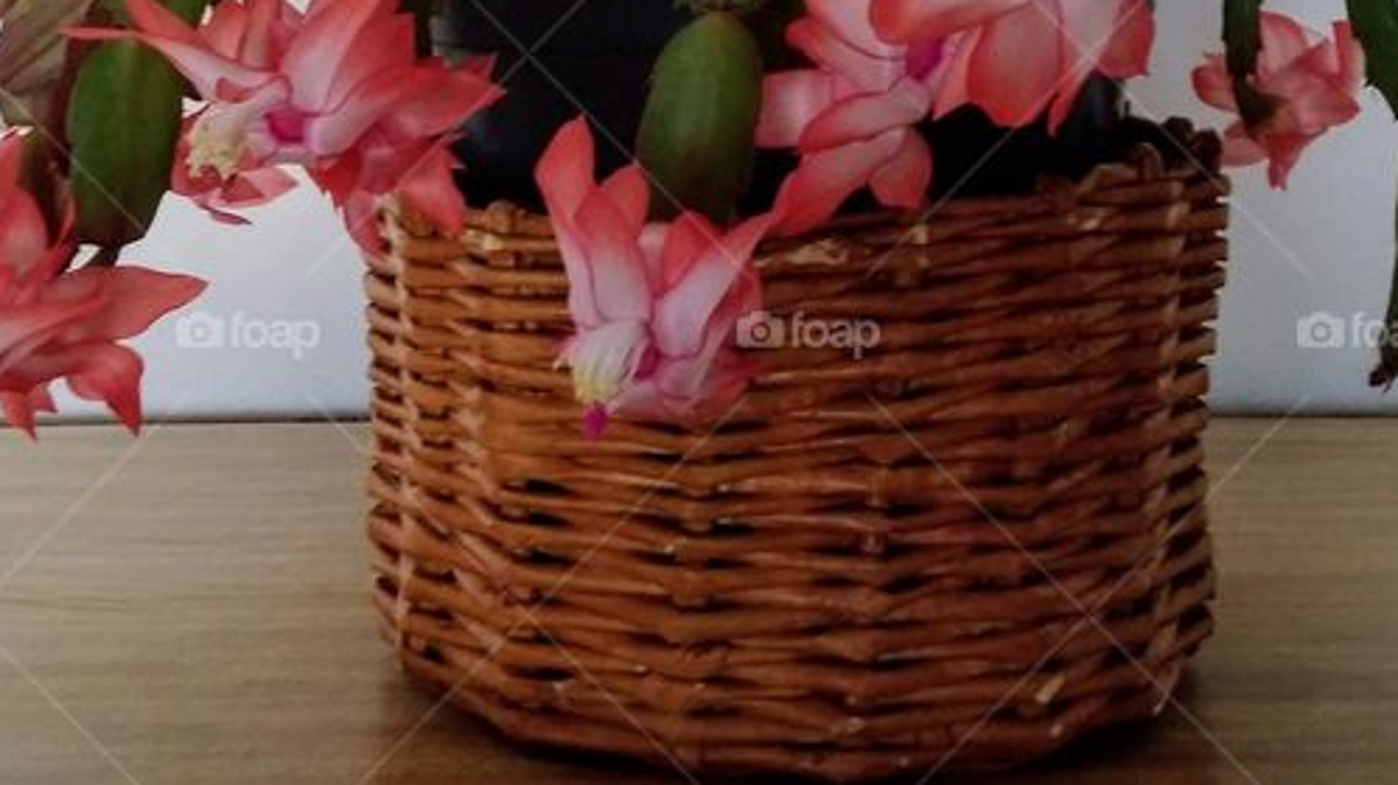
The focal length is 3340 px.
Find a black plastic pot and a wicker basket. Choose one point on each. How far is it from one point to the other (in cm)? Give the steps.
Black plastic pot: pixel (612, 49), depth ≈ 66.2 cm
Wicker basket: pixel (825, 489), depth ≈ 64.7 cm
Gap in the image plane ≈ 9.5 cm
Depth gap = 66.2 − 64.7 = 1.5 cm
Total distance = √(gap in the image plane² + depth gap²) = √(9.5² + 1.5²) = 9.6 cm
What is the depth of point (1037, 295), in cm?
65.6
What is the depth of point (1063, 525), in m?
0.667
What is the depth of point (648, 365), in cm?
56.9
